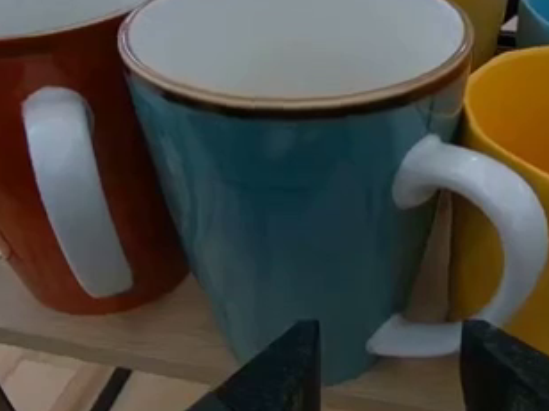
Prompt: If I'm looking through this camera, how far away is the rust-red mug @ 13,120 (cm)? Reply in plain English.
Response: In this image, the depth of the rust-red mug @ 13,120 is roughly 17.3 cm.

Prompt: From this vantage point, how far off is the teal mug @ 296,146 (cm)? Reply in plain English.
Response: Looking through the camera, the teal mug @ 296,146 is about 13.1 cm away.

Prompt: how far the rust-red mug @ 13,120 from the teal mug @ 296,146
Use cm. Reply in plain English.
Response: The estimated distance from the teal mug @ 296,146 to the rust-red mug @ 13,120 is 8.8 cm.

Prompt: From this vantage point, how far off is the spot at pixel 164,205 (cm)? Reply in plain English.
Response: The distance between the lens and the spot at pixel 164,205 is 21.4 cm.

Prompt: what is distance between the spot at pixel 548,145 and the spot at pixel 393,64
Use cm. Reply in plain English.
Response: The estimated distance from the spot at pixel 393,64 to the spot at pixel 548,145 is 8.1 cm.

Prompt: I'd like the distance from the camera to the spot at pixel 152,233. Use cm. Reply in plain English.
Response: The camera depth at the spot at pixel 152,233 is 21.6 cm.

